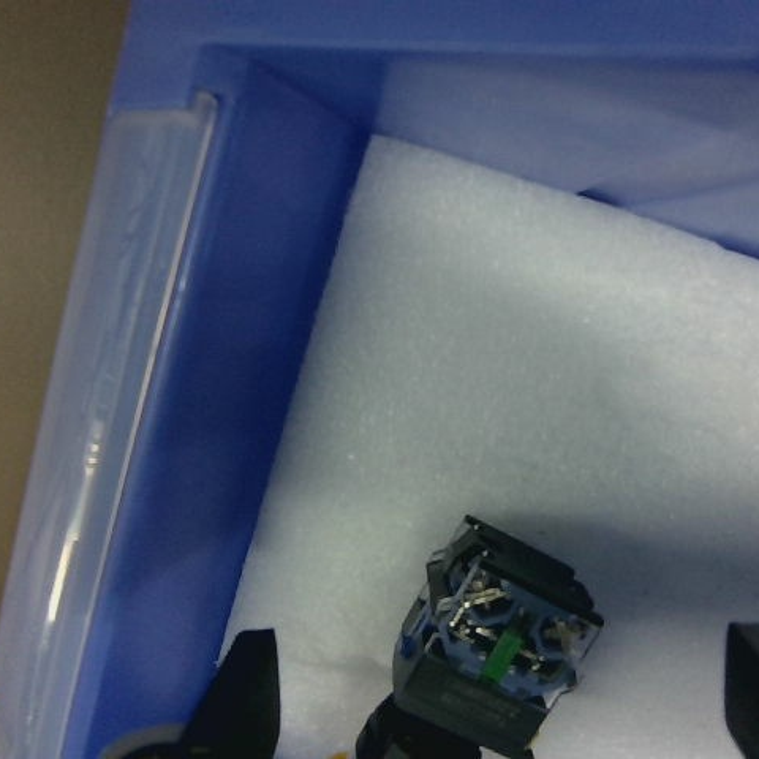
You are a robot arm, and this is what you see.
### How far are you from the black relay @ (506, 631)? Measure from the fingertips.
4 millimetres

